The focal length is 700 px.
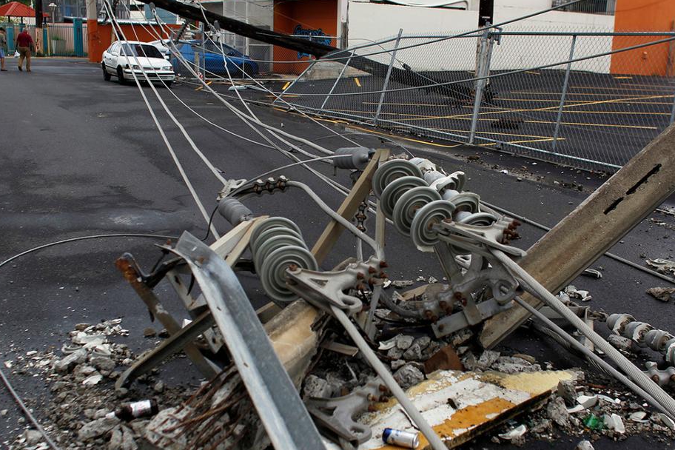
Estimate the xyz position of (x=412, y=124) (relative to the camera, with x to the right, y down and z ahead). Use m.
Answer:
(1.51, -2.01, 13.98)

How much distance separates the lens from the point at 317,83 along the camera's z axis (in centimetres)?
1784

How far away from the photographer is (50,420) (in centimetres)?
367

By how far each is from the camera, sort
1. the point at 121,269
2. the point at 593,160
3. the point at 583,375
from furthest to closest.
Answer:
the point at 593,160
the point at 583,375
the point at 121,269

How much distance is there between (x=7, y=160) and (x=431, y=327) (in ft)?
26.8

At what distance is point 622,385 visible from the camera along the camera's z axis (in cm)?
410

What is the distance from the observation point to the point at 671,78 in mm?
16325

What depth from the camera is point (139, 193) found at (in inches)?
338

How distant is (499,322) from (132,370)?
218 cm

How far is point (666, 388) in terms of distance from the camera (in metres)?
4.07

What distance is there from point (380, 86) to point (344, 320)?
12.7 meters

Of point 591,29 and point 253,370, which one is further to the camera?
point 591,29

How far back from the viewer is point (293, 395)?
8.48 ft

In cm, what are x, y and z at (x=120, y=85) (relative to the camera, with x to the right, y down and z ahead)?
(-707, -454, 2313)

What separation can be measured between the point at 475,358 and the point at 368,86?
482 inches

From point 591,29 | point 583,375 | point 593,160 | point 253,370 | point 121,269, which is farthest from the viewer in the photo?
point 591,29

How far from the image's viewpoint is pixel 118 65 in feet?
77.2

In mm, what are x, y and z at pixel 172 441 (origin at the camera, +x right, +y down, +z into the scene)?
(-628, 827, 2672)

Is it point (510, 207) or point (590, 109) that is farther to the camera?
point (590, 109)

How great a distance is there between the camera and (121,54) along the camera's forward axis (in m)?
23.8

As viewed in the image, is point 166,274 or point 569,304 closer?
point 166,274

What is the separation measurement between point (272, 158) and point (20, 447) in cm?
776

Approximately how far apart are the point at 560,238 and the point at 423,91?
11294 millimetres
